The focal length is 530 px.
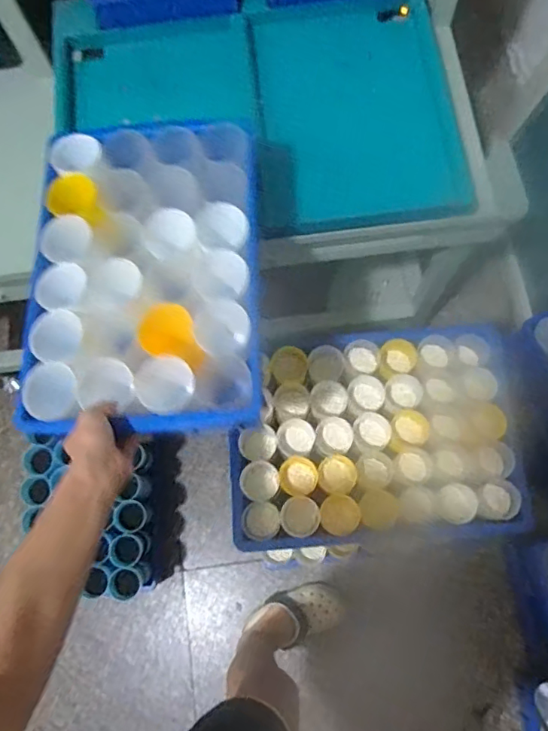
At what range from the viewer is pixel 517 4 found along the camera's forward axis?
5.662 feet

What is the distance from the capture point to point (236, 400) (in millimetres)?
596

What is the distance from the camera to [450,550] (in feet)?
3.98

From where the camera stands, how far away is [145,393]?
0.57 meters

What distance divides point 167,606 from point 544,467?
902mm

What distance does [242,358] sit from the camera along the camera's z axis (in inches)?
23.70

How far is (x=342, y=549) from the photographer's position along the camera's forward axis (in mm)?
1074

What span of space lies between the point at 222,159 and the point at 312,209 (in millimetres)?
186

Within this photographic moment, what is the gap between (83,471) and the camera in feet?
1.59

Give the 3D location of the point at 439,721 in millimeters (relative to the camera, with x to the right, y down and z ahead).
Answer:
(385, 831, 1195)

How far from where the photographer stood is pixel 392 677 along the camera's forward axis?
4.018 ft

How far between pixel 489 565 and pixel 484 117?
4.462ft

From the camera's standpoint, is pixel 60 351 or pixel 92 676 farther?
pixel 92 676

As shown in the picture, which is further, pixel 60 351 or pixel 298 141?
pixel 298 141

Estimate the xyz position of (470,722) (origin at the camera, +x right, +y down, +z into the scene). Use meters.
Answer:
(0.451, 0.822, 1.179)

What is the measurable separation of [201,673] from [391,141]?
48.10 inches

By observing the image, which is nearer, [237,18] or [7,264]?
[237,18]

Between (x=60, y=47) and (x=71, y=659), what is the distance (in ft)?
4.14

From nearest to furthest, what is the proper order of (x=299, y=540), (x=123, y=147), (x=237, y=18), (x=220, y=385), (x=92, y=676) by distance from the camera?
(x=220, y=385) < (x=123, y=147) < (x=299, y=540) < (x=237, y=18) < (x=92, y=676)

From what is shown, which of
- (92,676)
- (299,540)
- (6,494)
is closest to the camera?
(299,540)

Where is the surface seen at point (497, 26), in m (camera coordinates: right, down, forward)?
(0.747, -1.130, 1.788)

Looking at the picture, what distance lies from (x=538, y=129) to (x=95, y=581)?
1473mm

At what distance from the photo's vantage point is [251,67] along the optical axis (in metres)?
0.93
